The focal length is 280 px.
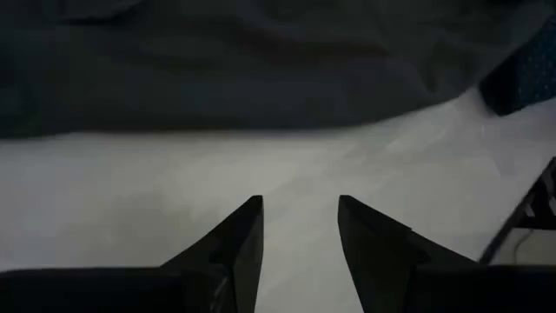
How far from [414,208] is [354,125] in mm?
109

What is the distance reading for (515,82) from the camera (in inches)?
13.94

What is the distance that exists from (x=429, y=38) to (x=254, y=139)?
0.232 metres

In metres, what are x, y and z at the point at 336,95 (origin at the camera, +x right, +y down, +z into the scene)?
(0.049, -0.056, 0.246)

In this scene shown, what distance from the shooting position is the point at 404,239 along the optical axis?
69 millimetres

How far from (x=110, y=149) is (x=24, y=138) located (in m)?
0.041

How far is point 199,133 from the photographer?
197 mm

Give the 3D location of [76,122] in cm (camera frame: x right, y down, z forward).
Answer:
(-11.9, -2.2, 16.3)

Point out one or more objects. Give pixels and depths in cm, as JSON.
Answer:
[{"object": "grey garment", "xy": [260, 60], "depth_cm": 21.9}]

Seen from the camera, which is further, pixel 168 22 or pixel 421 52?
pixel 421 52

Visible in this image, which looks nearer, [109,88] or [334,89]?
[109,88]

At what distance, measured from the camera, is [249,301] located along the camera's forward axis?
0.266 ft

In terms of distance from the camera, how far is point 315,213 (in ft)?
0.763

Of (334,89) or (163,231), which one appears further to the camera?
(334,89)

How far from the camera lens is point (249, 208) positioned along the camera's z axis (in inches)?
3.59

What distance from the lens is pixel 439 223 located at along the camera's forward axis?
303 millimetres

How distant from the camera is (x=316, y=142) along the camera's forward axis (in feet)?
0.795

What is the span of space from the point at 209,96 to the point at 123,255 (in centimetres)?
11.5
